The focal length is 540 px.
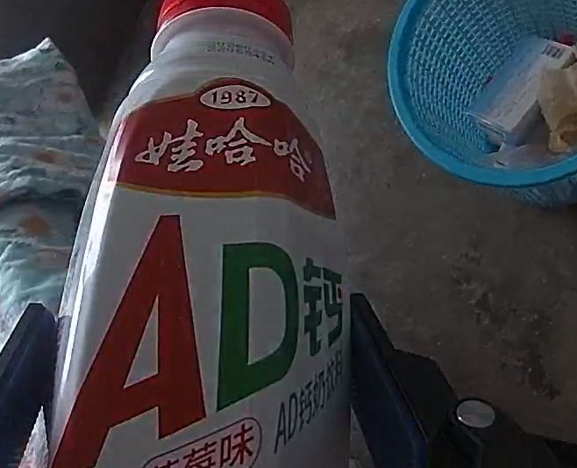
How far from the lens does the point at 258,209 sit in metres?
0.099

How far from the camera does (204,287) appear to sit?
3.64 inches

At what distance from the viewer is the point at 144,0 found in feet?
4.068

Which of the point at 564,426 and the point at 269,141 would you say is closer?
the point at 269,141

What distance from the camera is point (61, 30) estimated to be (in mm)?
1105

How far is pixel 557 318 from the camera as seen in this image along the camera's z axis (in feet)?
1.833

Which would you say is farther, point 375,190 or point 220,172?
point 375,190

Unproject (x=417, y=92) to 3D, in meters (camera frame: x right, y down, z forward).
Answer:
(0.130, -0.135, 0.509)

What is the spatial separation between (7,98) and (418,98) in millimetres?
481

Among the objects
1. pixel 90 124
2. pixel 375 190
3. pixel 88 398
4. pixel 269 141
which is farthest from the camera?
pixel 375 190

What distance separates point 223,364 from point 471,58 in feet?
1.890

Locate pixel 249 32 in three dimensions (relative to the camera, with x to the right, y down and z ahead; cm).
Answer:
(-0.9, -5.1, 13.1)

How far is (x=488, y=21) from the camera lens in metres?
0.541

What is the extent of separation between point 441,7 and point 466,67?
90 millimetres

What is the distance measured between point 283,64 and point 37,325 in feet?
0.282

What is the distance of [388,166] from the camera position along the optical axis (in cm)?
74.1

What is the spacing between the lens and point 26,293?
28.9cm
